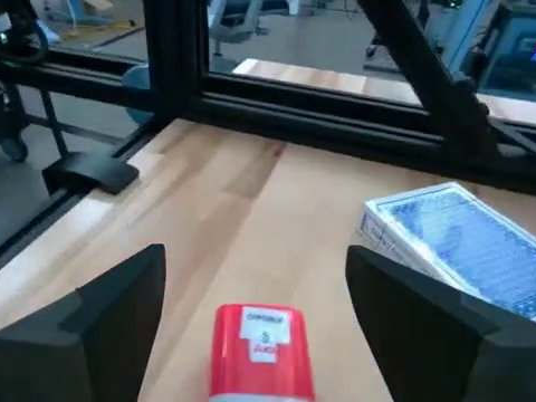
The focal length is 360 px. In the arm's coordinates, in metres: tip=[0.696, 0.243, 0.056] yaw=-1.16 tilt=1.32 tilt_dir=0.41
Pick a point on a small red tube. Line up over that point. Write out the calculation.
Small red tube: at (259, 348)
Spot straight below the gripper: (256, 310)
Offset right in the image ≈ -0.001 m
Offset up in the image ≈ -0.014 m
Image right, in the arm's axes = (cos(yaw), sin(yaw)) = (cos(-1.16), sin(-1.16)) = (0.399, -0.917)
Image up, in the arm's axes = (-sin(yaw), cos(yaw)) = (0.917, 0.399)
Move = offset right * image right + offset up * image up = -0.001 * (0.399, -0.917) + (-0.014) * (0.917, 0.399) = (-0.013, -0.005) m
Goal = tip + move = (0.696, 0.243) + (-0.013, -0.005) = (0.683, 0.238) m
Length of the move = sqrt((-0.013)^2 + (-0.005)^2) = 0.014 m
Already lined up (within 0.02 m)? 0.014 < 0.02, so yes
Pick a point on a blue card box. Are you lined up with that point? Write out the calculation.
Blue card box: at (468, 248)
Spot straight below the gripper: (256, 310)
Offset right in the image ≈ 0.104 m
Offset up in the image ≈ 0.048 m
Image right, in the arm's axes = (cos(yaw), sin(yaw)) = (cos(-1.16), sin(-1.16)) = (0.399, -0.917)
Image up, in the arm's axes = (-sin(yaw), cos(yaw)) = (0.917, 0.399)
Move = offset right * image right + offset up * image up = 0.104 * (0.399, -0.917) + 0.048 * (0.917, 0.399) = (0.086, -0.076) m
Goal = tip + move = (0.696, 0.243) + (0.086, -0.076) = (0.782, 0.167) m
Length of the move = sqrt(0.086^2 + (-0.076)^2) = 0.115 m
Lined up (within 0.02 m)? 0.115 >= 0.02, so no
